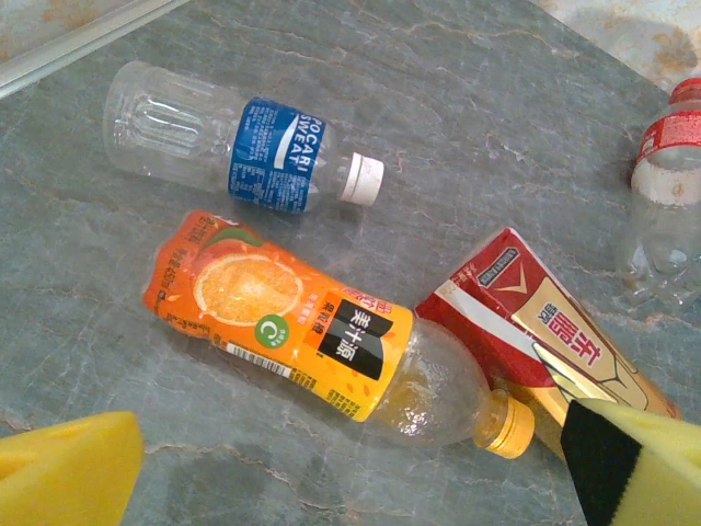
Sideways bump of the blue-labelled bottle at pixel 176,128 with the gripper: leading edge is left or right, camera view?
1. right
2. left
Answer:
2.
If the blue-labelled bottle at pixel 176,128 were removed, would the number of items to the right of the gripper, from the camera's view, go down?
1. yes
2. no
Answer:
2.
To move the orange-label bottle at pixel 227,287 toward the middle of the image, do I slide it left or right?
1. right
2. left
Answer:
1.
